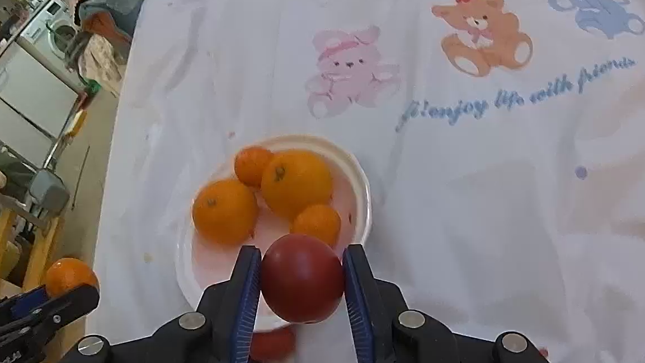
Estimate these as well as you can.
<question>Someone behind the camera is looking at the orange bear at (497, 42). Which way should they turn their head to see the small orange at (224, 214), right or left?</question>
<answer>left</answer>
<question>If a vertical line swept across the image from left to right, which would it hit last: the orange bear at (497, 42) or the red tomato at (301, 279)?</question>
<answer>the orange bear</answer>
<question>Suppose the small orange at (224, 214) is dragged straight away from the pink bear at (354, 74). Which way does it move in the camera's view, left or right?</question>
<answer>left</answer>
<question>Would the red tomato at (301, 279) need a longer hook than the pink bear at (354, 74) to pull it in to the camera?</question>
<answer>no</answer>
